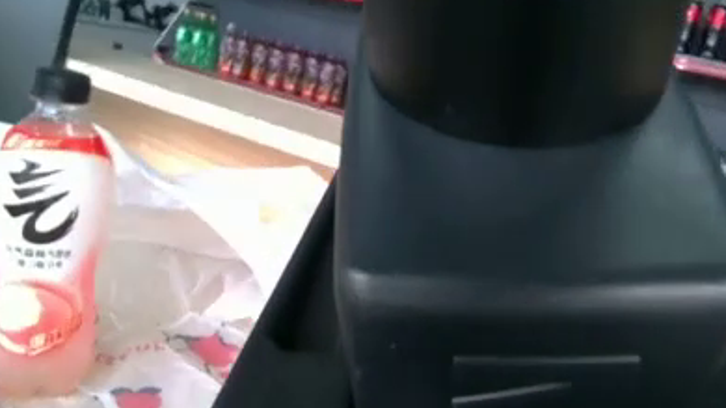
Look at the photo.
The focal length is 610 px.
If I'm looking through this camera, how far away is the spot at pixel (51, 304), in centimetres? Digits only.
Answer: 41.7
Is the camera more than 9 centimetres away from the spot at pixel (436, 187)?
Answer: no
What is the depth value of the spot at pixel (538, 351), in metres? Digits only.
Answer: 0.056
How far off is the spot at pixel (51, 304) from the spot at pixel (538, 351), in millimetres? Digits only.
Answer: 423
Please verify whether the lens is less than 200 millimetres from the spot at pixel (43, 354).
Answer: no
